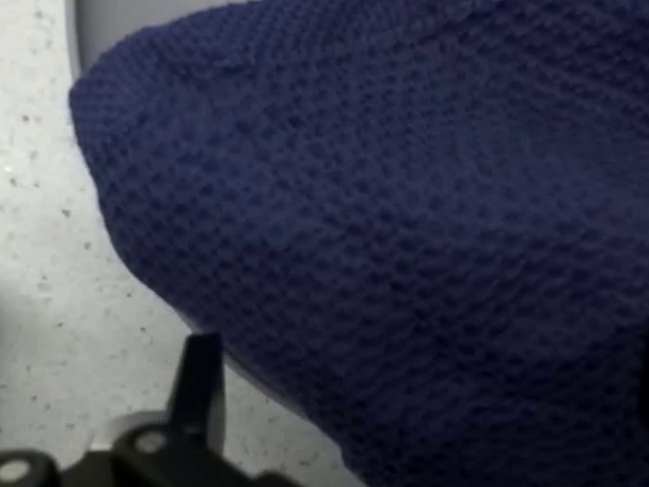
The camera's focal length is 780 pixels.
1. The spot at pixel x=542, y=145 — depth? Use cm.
19.9
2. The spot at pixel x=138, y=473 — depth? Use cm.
10.3
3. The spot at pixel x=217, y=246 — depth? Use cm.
18.3
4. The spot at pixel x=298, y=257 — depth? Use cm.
18.0
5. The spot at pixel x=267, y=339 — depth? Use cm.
18.8
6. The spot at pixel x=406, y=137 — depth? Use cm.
19.1
